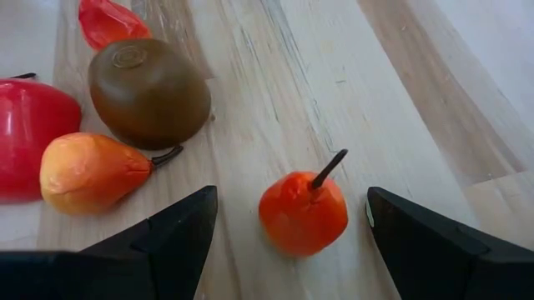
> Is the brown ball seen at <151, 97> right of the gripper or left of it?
left
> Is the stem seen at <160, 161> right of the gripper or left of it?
left
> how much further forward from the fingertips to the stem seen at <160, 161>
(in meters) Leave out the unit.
0.015
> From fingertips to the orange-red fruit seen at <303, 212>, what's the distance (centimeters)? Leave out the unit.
2.6
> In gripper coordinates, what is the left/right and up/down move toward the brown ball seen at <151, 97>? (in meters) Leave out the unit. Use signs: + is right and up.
[-0.057, 0.038]
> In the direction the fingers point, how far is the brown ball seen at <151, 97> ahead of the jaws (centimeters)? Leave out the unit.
1.2
